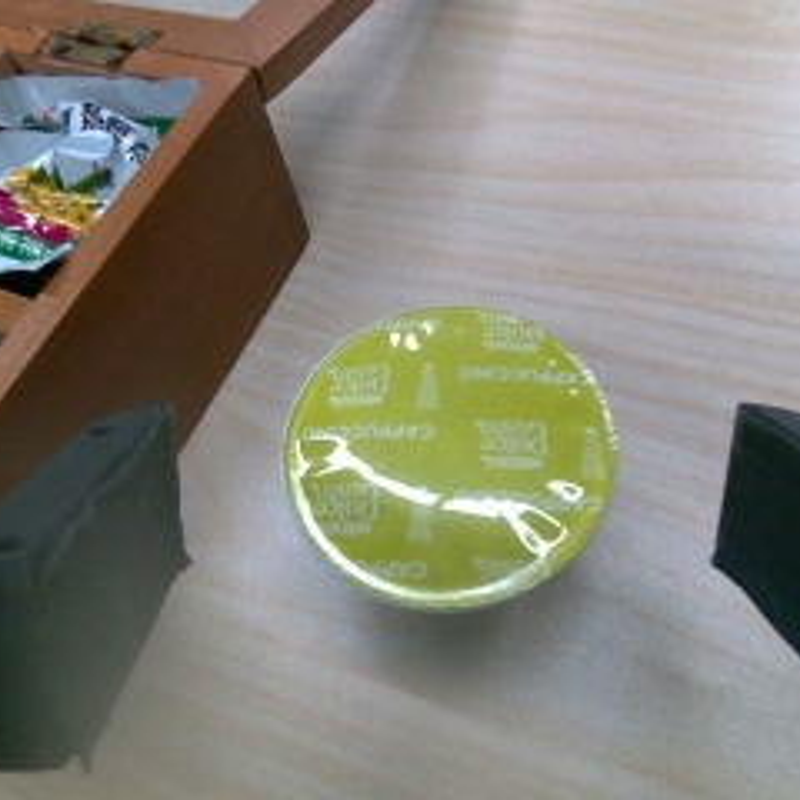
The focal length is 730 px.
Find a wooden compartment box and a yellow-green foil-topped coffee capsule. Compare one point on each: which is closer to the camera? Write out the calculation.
Wooden compartment box: pixel (185, 271), depth ≈ 14.6 cm
Yellow-green foil-topped coffee capsule: pixel (448, 455), depth ≈ 11.4 cm
Compare the depths: 11.4 < 14.6
Closer to the camera: yellow-green foil-topped coffee capsule
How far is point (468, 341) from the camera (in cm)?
12.4
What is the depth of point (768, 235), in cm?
16.7
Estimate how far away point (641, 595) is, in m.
0.134
